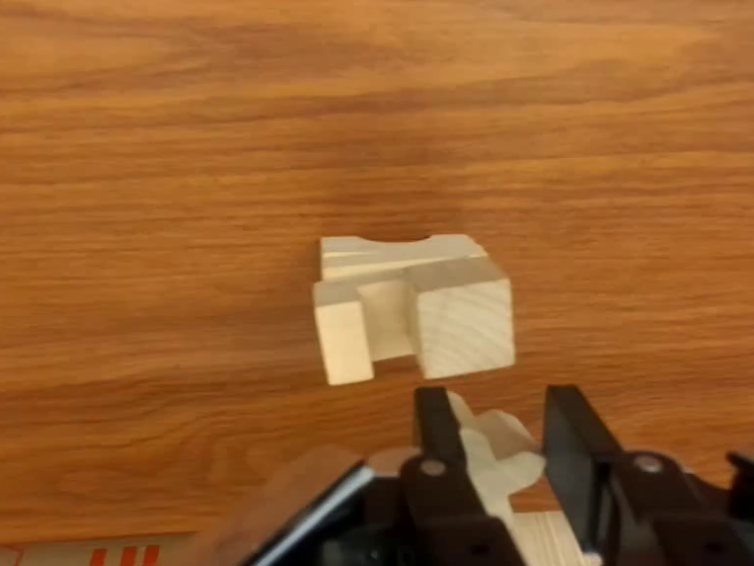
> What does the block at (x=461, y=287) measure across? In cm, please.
3.0 centimeters
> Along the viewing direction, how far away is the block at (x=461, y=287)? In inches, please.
8.6 inches
